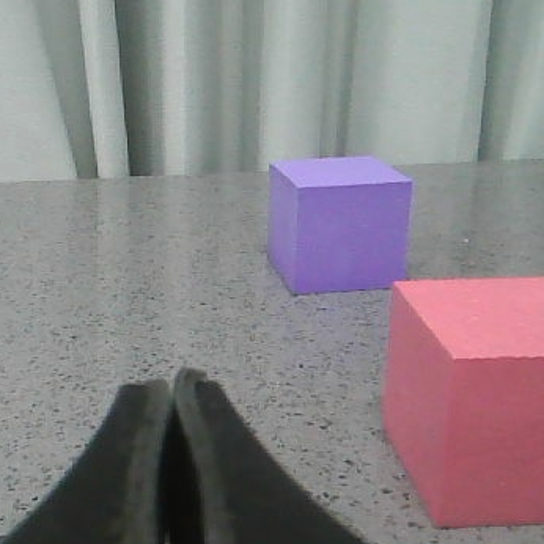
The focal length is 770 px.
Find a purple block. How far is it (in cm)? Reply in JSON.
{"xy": [340, 222], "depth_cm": 40.0}
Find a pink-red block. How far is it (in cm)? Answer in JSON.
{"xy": [513, 393], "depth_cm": 22.4}
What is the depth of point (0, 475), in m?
0.270
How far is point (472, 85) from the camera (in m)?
0.656
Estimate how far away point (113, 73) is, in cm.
62.6
